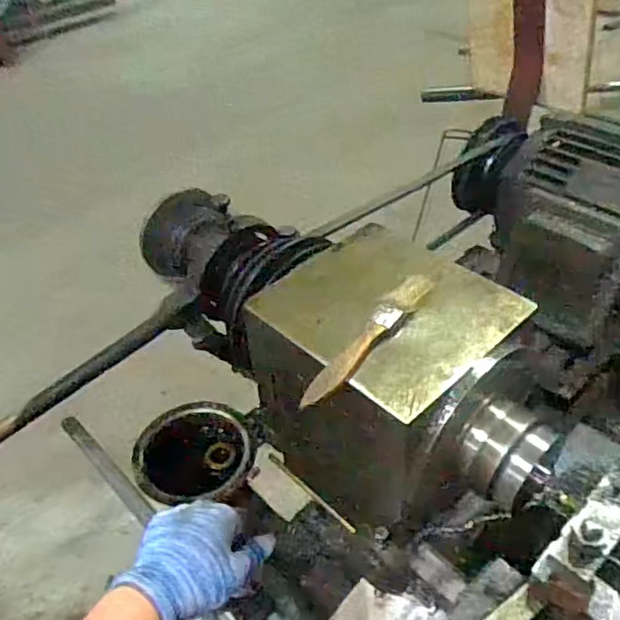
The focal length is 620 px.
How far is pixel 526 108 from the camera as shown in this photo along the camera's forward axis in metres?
0.942

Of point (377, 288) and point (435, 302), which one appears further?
point (377, 288)

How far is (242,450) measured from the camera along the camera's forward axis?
0.705m

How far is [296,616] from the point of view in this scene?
2.147ft

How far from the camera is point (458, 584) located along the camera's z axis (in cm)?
48.3

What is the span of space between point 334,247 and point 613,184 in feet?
1.023

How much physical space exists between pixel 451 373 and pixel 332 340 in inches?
4.52

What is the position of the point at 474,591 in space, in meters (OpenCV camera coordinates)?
(0.126, 0.216, 0.475)

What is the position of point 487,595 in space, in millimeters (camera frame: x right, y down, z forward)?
(135, 218, 471)

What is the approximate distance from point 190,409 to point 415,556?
30.0cm

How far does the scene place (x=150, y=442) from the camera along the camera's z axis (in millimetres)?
687

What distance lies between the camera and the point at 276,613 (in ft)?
2.144

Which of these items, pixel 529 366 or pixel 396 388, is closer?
pixel 396 388

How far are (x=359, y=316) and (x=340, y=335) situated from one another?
2.6cm

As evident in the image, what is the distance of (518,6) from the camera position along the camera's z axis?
85.3cm

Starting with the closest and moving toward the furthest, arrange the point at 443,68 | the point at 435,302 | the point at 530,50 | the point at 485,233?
1. the point at 435,302
2. the point at 485,233
3. the point at 530,50
4. the point at 443,68

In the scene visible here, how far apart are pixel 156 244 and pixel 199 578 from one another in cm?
35.1

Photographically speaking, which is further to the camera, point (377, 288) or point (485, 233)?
point (485, 233)

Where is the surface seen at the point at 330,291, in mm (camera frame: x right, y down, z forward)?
(17, -16, 529)

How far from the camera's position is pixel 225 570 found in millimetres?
458

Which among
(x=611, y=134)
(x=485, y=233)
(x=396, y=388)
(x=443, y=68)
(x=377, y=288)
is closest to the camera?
(x=396, y=388)

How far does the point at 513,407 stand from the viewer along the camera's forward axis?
27.89 inches

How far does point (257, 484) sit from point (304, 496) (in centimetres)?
5.3
